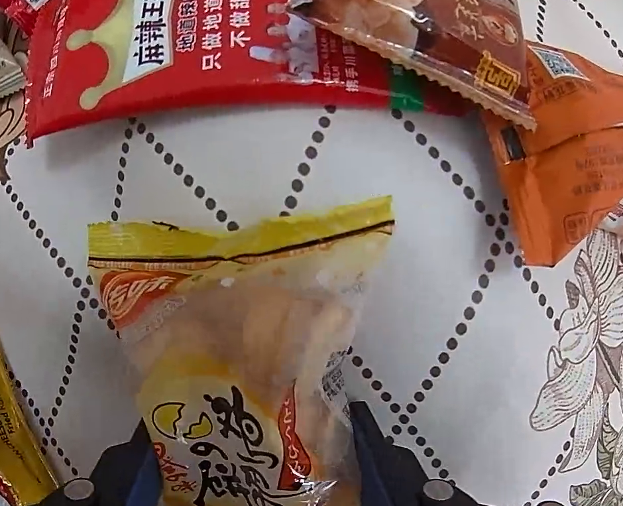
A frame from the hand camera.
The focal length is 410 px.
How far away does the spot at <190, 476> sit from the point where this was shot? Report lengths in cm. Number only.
8.8
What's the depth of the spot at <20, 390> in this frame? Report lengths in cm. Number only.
12.9
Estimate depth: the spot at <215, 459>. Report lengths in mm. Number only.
87
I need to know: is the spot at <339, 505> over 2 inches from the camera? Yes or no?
yes
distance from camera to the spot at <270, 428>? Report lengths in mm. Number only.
86
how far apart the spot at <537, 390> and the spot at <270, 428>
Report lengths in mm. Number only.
89
